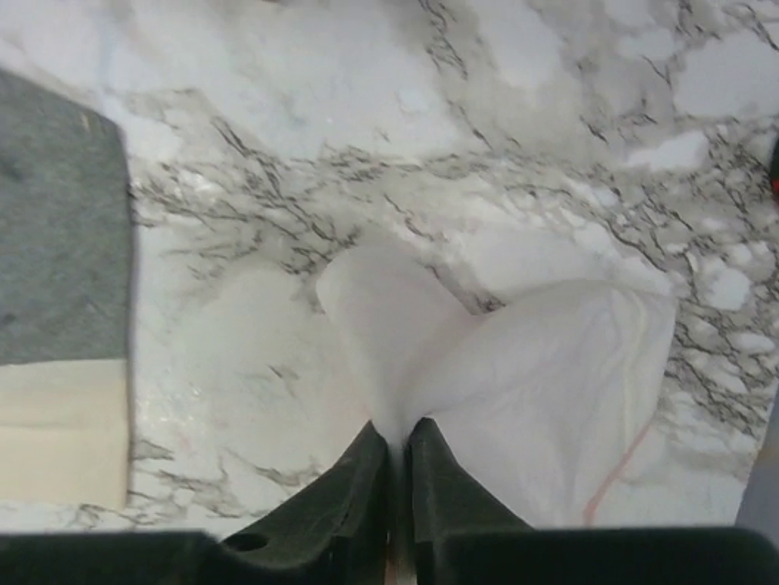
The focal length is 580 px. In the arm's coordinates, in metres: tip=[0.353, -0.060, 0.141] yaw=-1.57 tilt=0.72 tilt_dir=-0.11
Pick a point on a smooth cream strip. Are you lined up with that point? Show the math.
Smooth cream strip: pixel (40, 431)
Where the gripper would land if lowered vertically: (387, 353)
Error right in the image: about -0.162 m
Error up in the image: about -0.032 m
Image right, in the arm's axes = (cos(yaw), sin(yaw)) = (cos(-1.57), sin(-1.57)) = (0.001, -1.000)
Image up, in the arm's axes = (-sin(yaw), cos(yaw)) = (1.000, 0.001)
Move = error right * image right + error up * image up = -0.162 * (0.001, -1.000) + (-0.032) * (1.000, 0.001) = (-0.032, 0.162) m
New position = tip + move = (0.353, -0.060) + (-0.032, 0.162) = (0.321, 0.102) m
Distance to move = sqrt((-0.032)^2 + 0.162^2) = 0.165 m
Lined up (within 0.02 m)? 0.165 >= 0.02, so no
